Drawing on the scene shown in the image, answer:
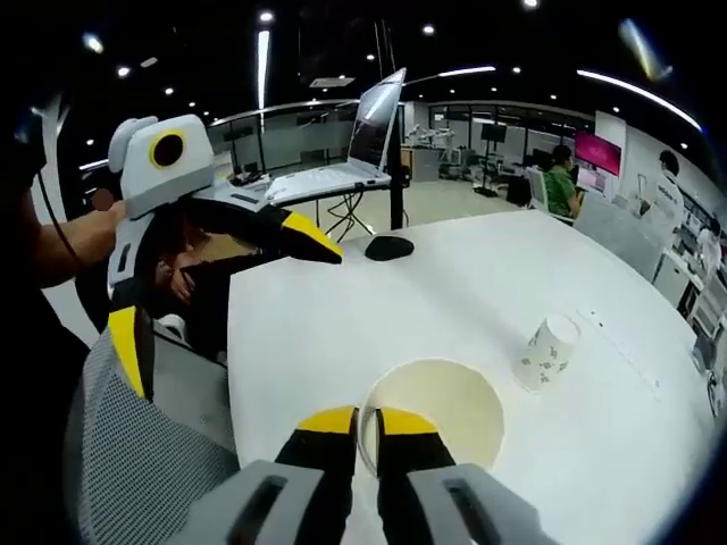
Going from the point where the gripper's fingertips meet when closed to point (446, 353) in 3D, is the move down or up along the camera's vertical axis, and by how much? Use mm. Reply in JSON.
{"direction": "down", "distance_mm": 24}

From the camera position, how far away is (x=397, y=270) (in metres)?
0.46

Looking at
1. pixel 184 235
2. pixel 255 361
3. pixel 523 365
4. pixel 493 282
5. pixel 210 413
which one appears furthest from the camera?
pixel 493 282

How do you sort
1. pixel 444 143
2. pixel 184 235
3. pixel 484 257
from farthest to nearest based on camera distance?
pixel 444 143
pixel 484 257
pixel 184 235

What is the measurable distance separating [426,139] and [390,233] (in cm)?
497.4

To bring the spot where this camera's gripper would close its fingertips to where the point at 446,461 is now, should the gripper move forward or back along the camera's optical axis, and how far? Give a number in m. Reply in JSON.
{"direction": "back", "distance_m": 0.069}

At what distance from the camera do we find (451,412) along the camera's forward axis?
0.392 feet

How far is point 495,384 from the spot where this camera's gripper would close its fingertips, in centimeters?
19.7

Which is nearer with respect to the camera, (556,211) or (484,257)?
(484,257)

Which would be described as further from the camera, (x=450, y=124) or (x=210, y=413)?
(x=450, y=124)

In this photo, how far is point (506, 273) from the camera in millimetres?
438

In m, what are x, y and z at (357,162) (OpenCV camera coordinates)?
(-0.019, -0.348, 0.574)

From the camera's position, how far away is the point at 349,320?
35.3 centimetres

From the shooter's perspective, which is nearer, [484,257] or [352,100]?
[484,257]

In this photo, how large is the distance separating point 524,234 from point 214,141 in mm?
6657

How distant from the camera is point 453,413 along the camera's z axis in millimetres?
119

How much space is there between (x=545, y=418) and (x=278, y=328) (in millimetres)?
388

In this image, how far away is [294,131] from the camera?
15.133 ft

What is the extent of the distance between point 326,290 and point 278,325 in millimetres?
108

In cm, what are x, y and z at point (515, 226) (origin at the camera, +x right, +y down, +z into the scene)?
(49.8, -21.9, 65.7)

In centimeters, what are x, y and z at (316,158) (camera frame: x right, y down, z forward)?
(-112.8, -315.7, 491.2)

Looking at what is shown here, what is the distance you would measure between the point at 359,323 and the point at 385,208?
116.04 inches

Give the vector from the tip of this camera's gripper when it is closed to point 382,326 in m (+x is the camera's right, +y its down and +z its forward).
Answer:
(0.014, -0.007, 0.212)

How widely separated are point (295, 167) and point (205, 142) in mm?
5817

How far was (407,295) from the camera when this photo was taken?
0.39 meters

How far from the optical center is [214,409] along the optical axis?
8.73 inches

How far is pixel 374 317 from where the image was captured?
1.166ft
